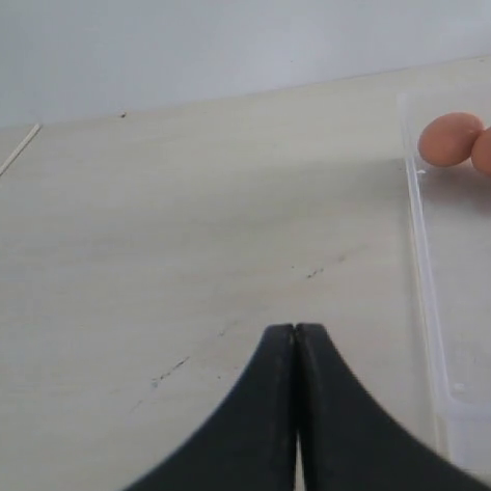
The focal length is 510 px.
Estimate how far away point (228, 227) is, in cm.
42.8
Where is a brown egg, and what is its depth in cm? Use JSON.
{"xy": [448, 137], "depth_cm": 41.3}
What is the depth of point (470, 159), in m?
0.434
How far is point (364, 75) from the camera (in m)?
0.651
